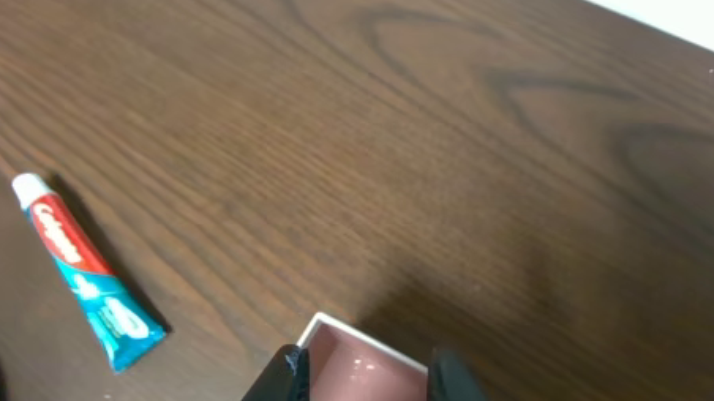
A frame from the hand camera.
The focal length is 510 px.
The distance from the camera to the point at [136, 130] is 14.4 inches.
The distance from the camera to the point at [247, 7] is 15.9 inches.
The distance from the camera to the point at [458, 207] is 13.1 inches.
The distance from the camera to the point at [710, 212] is 12.7 inches.
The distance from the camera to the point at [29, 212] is 12.8 inches.
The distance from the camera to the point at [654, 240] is 12.5 inches.
